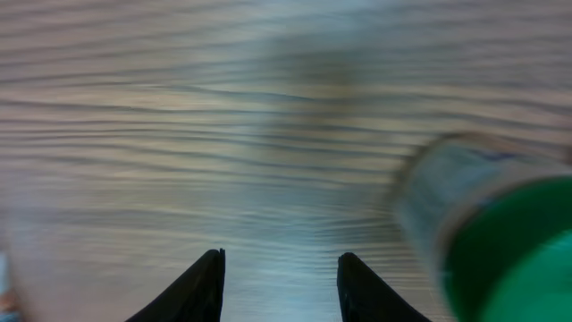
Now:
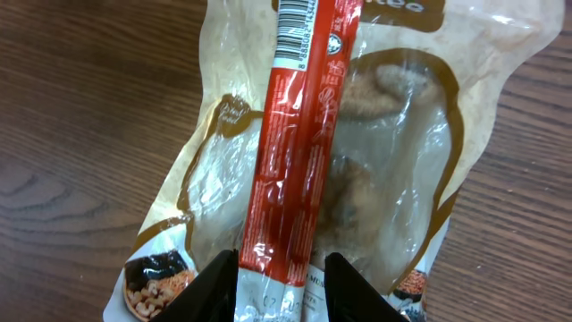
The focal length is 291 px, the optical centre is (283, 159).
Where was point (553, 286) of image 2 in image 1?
[80, 278]
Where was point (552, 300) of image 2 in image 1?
[84, 286]
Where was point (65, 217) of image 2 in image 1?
out of view
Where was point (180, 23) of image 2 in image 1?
out of view
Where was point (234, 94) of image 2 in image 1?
out of view
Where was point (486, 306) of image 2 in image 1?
[60, 299]
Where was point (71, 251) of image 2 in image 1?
out of view
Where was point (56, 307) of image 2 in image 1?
out of view
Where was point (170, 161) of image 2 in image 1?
out of view
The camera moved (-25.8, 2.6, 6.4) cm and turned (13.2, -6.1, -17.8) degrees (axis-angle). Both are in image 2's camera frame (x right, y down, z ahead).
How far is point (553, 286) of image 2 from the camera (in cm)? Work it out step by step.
Match in image 1: (80, 278)
Lens distortion: small
With the camera's turn undone = (80, 278) rotated by (-13.2, 6.1, 17.8) degrees = (69, 283)
Parallax in x = 69 − 553 = -484 px
Pixels from centre = 69 − 283 = -214 px
Depth = (focal length × move right − pixels from centre × move ahead) / parallax = (291 × (-25.8) − (-214) × 6.4) / (-484) = (-7507.8 − (-1369.6)) / (-484) = -6138.2 / (-484) = 12.7 cm
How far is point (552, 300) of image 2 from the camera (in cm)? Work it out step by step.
Match in image 1: (84, 286)
Lens distortion: small
With the camera's turn undone = (84, 286) rotated by (-13.2, 6.1, 17.8) degrees = (69, 293)
Parallax in x = 69 − 552 = -483 px
Pixels from centre = 69 − 283 = -214 px
Depth = (focal length × move right − pixels from centre × move ahead) / parallax = (291 × (-25.8) − (-214) × 6.4) / (-483) = (-7507.8 − (-1369.6)) / (-483) = -6138.2 / (-483) = 12.7 cm
